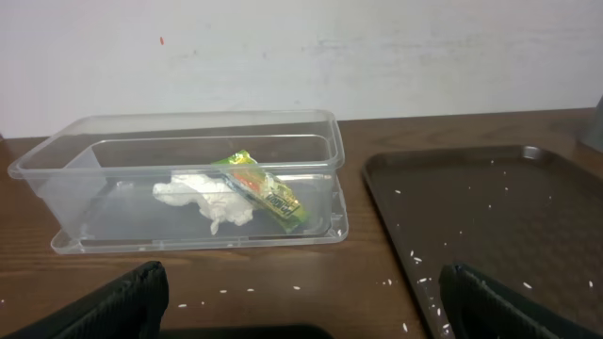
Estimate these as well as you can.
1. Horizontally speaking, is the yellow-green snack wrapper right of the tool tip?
No.
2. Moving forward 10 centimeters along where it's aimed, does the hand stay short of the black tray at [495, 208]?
Yes.
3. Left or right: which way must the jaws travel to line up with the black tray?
Right.
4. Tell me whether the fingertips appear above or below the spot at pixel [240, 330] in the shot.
Above.
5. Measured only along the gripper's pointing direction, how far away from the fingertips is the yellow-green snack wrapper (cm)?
18.4 centimeters.
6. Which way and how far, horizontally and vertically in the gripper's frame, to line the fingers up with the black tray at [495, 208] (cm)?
Right: 23.3 centimeters and down: 13.3 centimeters.
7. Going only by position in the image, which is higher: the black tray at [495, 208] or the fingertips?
The black tray at [495, 208].
